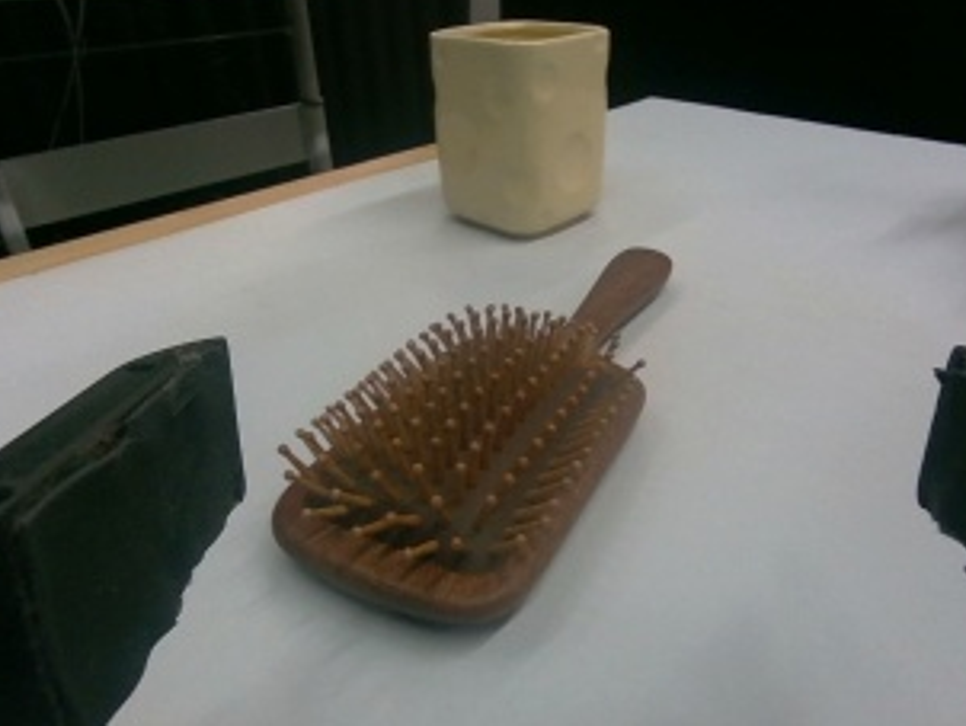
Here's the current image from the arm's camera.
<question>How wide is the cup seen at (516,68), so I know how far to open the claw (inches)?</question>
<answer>3.9</answer>
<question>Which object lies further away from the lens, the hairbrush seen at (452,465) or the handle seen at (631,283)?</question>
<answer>handle</answer>
